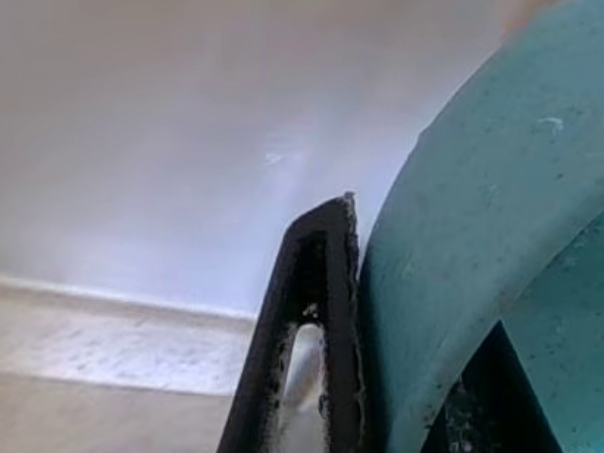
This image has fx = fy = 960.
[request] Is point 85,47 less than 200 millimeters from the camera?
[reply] no
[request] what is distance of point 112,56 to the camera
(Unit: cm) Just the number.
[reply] 40.4
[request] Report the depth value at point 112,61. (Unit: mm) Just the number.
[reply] 406
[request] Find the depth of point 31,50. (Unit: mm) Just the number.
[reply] 393
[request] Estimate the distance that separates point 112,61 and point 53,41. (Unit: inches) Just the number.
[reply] 1.0
